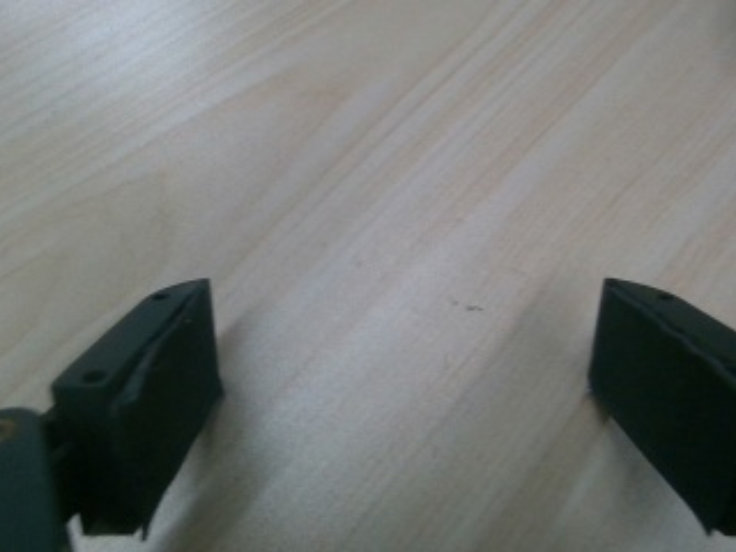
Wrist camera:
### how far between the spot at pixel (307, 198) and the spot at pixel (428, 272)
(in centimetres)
3.6 centimetres

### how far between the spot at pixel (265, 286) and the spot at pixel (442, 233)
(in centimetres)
4.5 centimetres

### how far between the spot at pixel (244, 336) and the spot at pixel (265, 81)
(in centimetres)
7.8 centimetres

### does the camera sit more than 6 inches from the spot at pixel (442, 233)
no

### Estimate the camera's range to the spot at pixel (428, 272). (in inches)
4.7 inches

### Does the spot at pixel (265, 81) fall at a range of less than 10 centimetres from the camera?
no

